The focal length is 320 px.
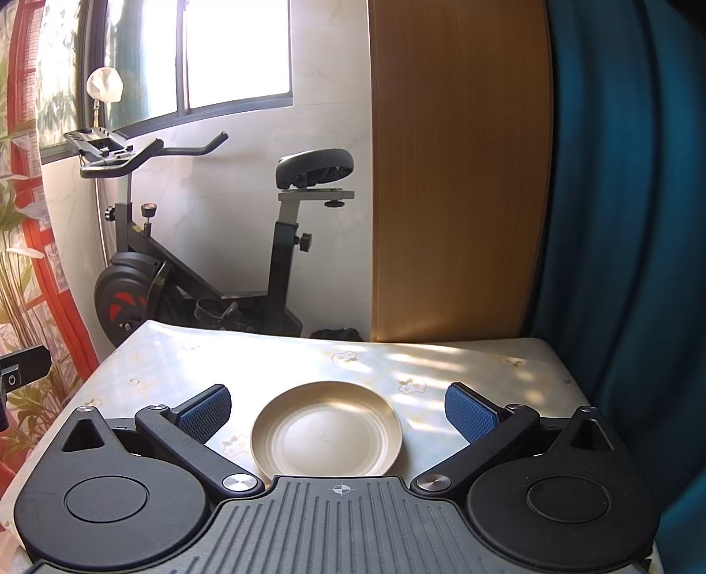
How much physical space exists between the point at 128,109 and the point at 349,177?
1108 millimetres

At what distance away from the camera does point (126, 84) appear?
1011 millimetres

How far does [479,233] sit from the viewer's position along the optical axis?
523 mm

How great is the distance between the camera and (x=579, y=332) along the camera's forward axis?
500mm

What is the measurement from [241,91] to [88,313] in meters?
1.119

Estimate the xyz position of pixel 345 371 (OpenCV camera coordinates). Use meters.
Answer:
(0.012, 0.105, 0.551)

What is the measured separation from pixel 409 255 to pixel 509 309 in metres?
0.235

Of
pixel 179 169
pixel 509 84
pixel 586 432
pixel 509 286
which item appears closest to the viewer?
pixel 586 432

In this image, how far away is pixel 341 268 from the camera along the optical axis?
1239mm

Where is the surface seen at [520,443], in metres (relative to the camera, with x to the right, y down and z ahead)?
(0.048, 0.035, 0.072)

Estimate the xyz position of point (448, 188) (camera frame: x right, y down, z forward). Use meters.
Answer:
(0.179, -0.195, 0.491)

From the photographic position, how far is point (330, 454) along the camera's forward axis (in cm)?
39.7

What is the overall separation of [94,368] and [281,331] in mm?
649

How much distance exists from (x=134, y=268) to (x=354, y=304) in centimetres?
84.0

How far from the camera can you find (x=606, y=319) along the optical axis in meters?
0.426

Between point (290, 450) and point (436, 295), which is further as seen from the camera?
point (436, 295)

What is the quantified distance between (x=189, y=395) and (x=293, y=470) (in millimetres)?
234

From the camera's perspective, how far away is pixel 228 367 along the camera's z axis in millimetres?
566

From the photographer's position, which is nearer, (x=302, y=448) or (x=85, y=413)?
(x=85, y=413)

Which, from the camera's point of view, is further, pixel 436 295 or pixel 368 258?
pixel 368 258

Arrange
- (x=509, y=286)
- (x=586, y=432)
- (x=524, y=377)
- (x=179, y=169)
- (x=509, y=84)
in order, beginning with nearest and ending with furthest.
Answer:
1. (x=586, y=432)
2. (x=509, y=84)
3. (x=524, y=377)
4. (x=509, y=286)
5. (x=179, y=169)

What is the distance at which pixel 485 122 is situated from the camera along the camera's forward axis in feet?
1.401

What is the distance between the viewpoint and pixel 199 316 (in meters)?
0.819
